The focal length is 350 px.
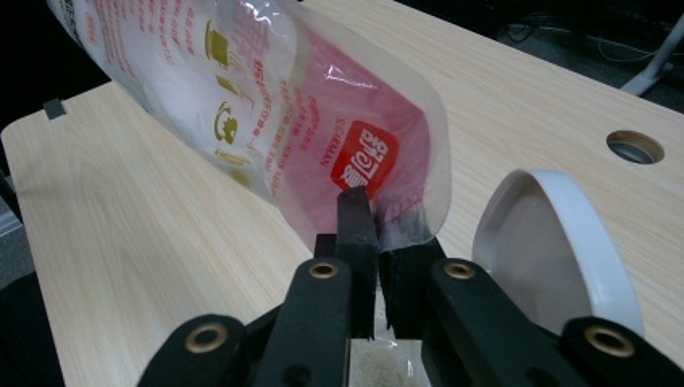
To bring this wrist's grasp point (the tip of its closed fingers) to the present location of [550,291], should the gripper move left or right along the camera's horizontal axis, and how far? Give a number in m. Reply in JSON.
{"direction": "right", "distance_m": 0.060}

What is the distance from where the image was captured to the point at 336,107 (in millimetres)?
115

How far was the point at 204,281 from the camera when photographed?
29.3cm

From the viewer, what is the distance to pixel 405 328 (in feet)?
0.26

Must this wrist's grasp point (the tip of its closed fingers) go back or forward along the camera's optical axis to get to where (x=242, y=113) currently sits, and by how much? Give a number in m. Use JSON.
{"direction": "forward", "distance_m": 0.039}

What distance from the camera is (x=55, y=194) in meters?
0.37

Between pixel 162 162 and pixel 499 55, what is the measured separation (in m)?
0.44

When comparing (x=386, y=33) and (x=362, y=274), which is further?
(x=386, y=33)

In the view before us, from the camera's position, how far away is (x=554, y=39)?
1583 mm

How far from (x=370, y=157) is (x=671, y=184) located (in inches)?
14.15

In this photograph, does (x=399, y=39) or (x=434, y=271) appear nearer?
(x=434, y=271)

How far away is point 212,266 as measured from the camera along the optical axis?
0.987 feet

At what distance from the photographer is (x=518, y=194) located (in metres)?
0.13

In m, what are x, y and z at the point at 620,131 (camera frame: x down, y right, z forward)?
(-0.065, 0.294, 0.366)

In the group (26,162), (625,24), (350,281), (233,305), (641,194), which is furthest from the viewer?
(625,24)

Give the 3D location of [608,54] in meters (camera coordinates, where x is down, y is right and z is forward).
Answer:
(-0.593, 1.138, 1.481)

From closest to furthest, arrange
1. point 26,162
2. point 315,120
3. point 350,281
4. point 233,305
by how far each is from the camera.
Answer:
point 350,281, point 315,120, point 233,305, point 26,162

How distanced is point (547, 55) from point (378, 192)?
1.77 m

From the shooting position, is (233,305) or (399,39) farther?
(399,39)

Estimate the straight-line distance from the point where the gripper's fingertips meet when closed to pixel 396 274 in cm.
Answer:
3.6

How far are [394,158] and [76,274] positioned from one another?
0.33 metres

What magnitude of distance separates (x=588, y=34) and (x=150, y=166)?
1.84m

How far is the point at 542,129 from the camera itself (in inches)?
14.73

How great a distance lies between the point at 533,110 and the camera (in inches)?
15.54

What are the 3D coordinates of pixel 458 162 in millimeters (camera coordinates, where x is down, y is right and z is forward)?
(-32, 119, 355)

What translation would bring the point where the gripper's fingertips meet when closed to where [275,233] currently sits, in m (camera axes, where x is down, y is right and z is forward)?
(0.030, -0.069, 0.206)

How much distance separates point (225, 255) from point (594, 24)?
1911mm
